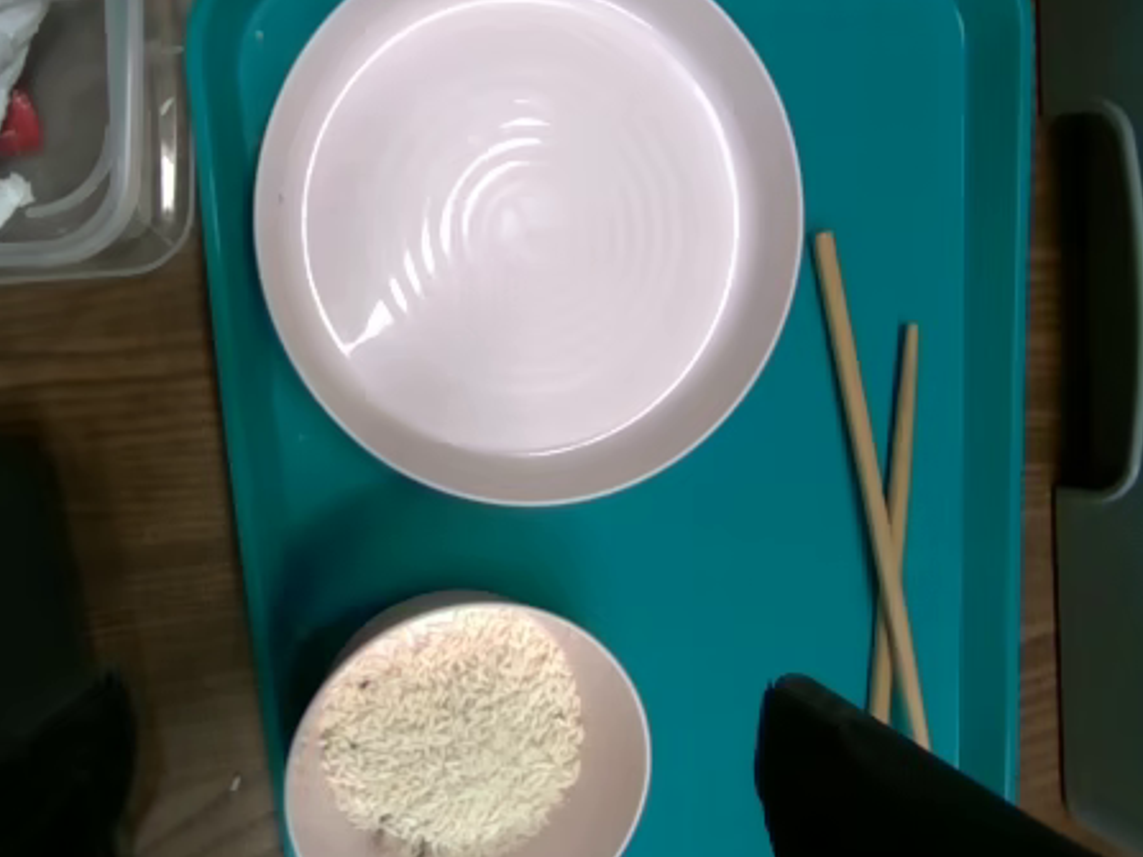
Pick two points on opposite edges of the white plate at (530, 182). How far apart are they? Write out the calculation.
Real span ≈ 18.7 cm
Edges: (256, 227), (801, 227)
Span in pixels = 801 − 256 = 545 px
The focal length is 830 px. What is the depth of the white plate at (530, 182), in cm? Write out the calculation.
Depth = focal length × real span / span in pixels = 830 × 18.7 / 545 = 28.5 cm
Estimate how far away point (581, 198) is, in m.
0.290
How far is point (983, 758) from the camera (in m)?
0.354
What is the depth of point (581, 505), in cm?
31.0
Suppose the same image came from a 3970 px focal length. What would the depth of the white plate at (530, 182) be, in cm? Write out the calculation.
Depth = focal length × real span / span in pixels = 3970 × 18.7 / 545 = 136.2 cm
